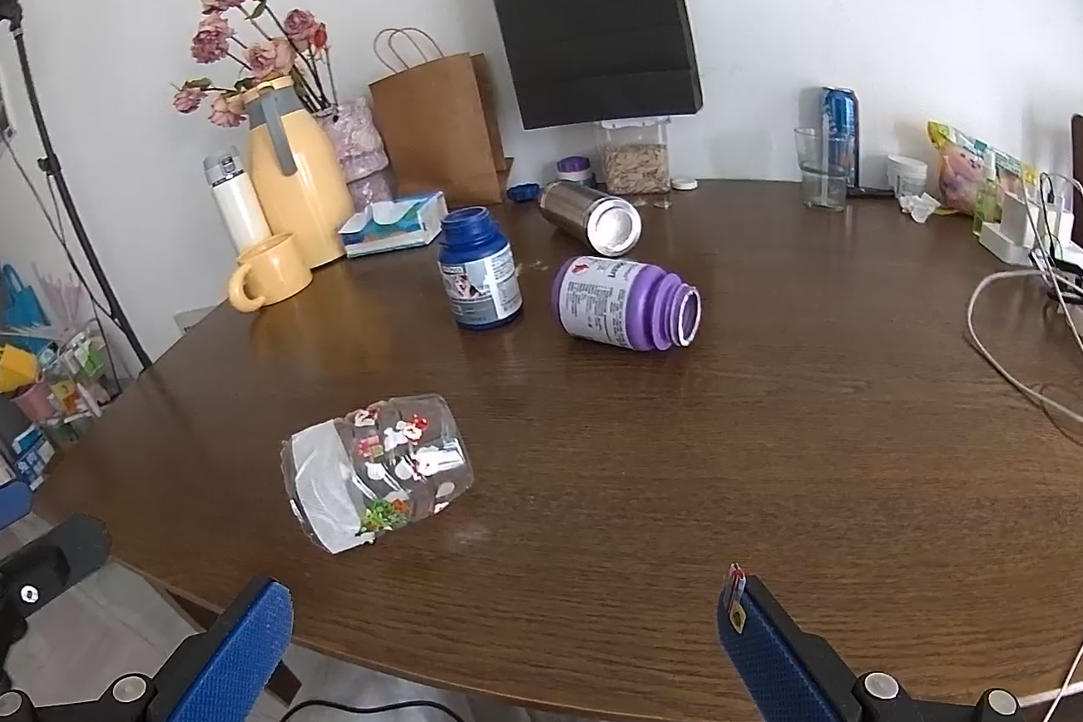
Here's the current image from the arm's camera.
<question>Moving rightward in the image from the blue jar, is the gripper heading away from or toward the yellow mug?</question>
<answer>Away from</answer>
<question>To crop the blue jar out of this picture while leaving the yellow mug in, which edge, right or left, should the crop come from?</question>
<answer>Right</answer>
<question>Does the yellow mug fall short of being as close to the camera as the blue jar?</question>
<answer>Yes</answer>
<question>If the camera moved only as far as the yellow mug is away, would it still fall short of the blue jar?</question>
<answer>No</answer>
